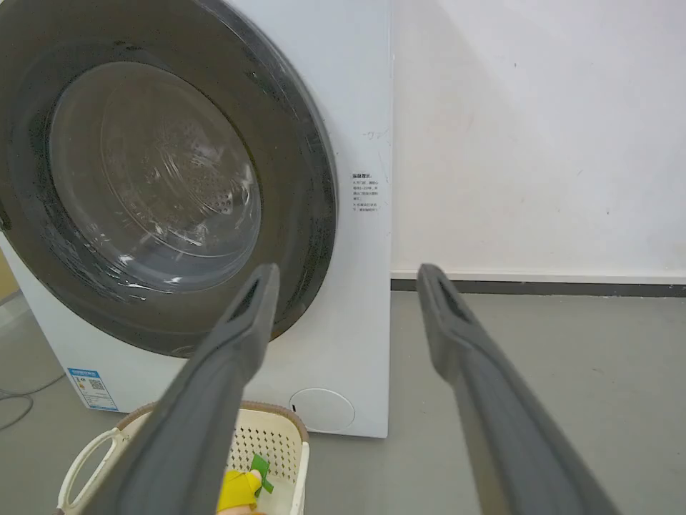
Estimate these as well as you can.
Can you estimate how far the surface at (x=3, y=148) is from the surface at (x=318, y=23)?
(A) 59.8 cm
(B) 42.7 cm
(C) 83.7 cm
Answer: (B)
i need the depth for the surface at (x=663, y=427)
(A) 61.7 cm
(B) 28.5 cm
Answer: (A)
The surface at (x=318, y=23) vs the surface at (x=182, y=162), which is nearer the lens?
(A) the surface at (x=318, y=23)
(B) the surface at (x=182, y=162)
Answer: (A)
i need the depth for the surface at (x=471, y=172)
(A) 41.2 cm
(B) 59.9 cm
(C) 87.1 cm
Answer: (C)
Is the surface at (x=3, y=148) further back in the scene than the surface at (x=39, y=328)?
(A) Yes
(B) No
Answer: (B)
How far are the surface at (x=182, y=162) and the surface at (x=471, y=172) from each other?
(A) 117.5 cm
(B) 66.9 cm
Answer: (B)
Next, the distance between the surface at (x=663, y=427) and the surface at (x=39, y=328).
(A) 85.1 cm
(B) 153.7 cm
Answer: (B)
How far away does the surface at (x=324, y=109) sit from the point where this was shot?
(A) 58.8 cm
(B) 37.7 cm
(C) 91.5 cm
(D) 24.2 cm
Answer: (B)
